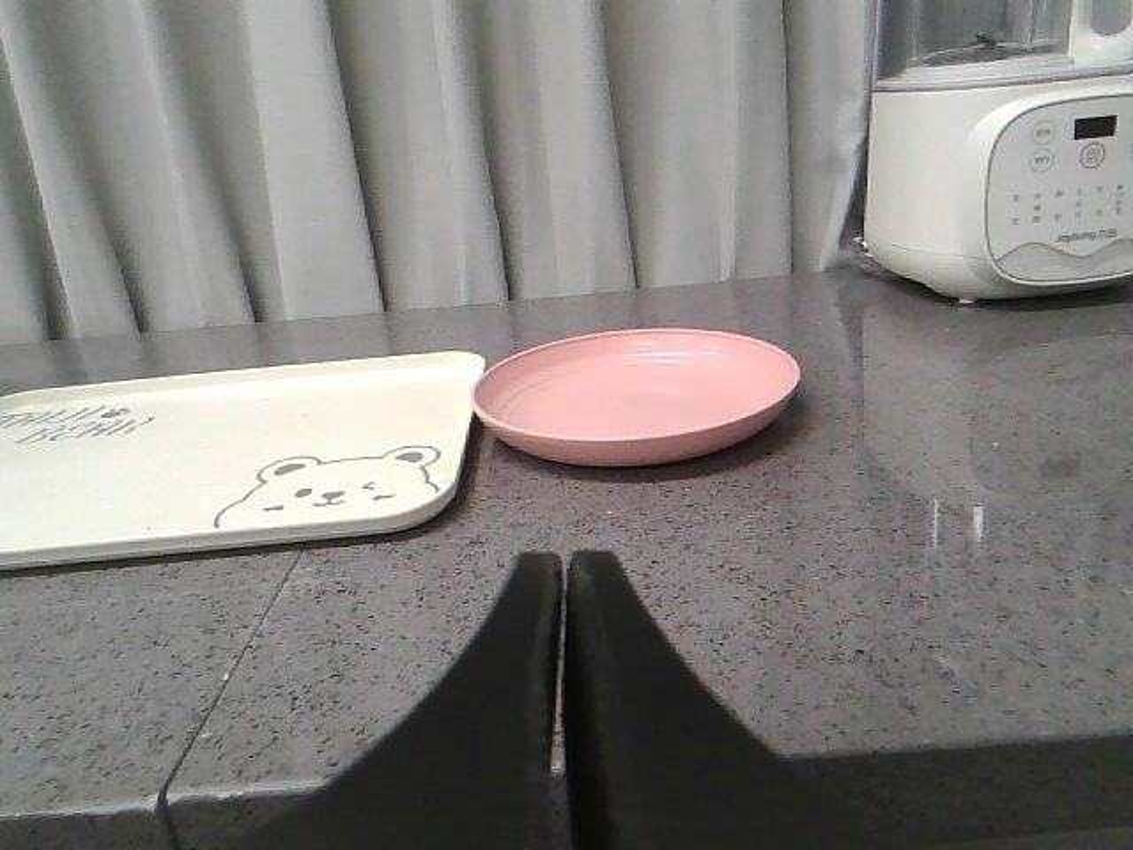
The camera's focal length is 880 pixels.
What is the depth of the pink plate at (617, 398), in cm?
52.0
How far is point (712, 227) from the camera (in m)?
0.872
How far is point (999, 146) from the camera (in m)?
0.626
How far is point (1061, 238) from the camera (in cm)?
64.8
